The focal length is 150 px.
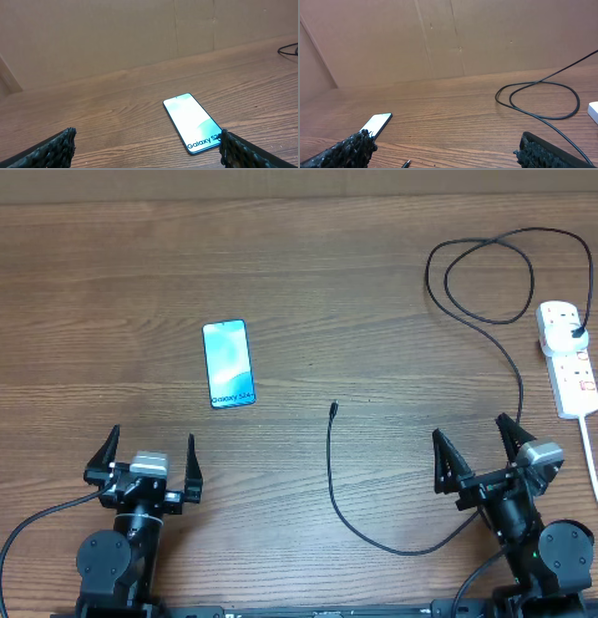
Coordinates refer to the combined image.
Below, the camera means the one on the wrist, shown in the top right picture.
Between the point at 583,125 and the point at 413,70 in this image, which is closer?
the point at 583,125

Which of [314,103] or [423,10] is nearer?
[423,10]

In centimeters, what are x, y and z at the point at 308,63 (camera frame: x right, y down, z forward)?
(-79.5, -11.2, 85.5)

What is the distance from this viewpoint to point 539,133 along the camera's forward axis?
0.986 feet

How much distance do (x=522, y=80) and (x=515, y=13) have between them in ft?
0.735

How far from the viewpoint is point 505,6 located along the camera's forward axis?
1.640 ft

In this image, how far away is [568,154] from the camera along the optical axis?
0.065 m

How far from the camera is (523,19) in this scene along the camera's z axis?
0.500 m

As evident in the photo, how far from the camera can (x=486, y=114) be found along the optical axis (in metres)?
0.396

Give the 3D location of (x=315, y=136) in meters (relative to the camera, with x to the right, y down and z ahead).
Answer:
(-0.446, 0.181, 0.505)

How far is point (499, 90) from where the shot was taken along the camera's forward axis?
18.88 inches

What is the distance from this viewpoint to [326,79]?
0.927m

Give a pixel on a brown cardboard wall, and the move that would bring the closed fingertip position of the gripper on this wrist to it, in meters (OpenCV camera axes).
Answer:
(453, 38), offset (0.025, -0.214, 0.502)

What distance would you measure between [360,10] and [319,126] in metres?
0.502

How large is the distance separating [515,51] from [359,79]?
2.648 feet

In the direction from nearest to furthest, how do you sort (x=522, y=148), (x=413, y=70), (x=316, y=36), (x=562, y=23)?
1. (x=522, y=148)
2. (x=562, y=23)
3. (x=413, y=70)
4. (x=316, y=36)

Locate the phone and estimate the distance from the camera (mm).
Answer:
[376,126], 455 mm

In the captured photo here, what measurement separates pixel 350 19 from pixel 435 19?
1.369 feet

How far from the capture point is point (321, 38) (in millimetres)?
797
